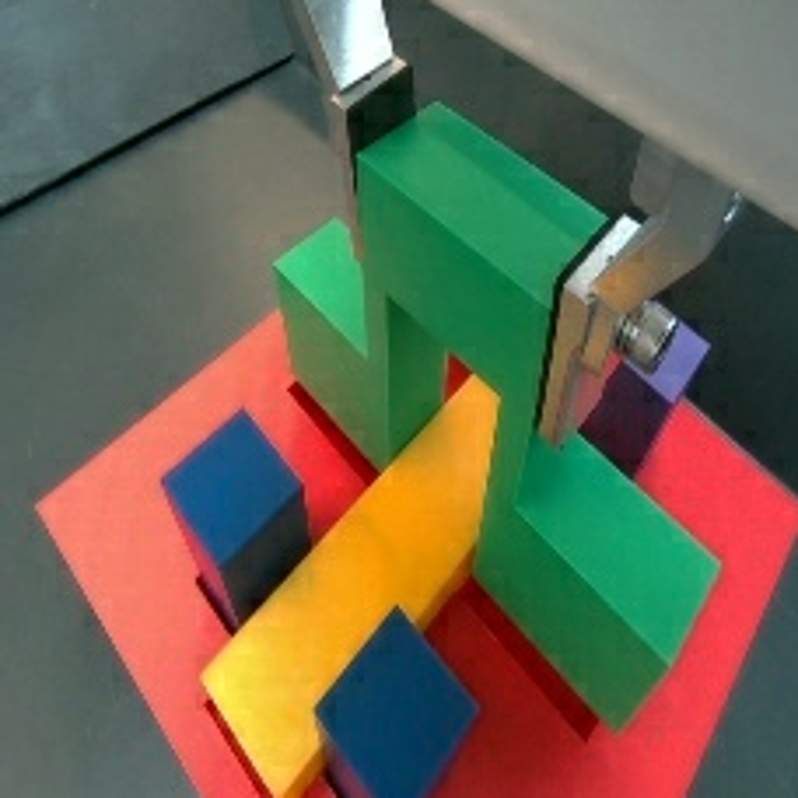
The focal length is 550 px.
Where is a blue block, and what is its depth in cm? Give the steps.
Position in the image: (393, 726)
Edge pixels: (325, 694), (445, 766)
Span in the image = sqrt((445 - 325)^2 + (766 - 694)^2) = 140 px
True span: about 3.3 cm
Depth = focal length * true span / span in the image = 550 * 3.3 / 140 = 13.0 cm
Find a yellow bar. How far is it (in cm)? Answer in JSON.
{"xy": [407, 540], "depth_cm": 18.8}
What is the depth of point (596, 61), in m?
0.07
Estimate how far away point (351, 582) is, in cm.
18.0
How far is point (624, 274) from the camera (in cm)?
9.9
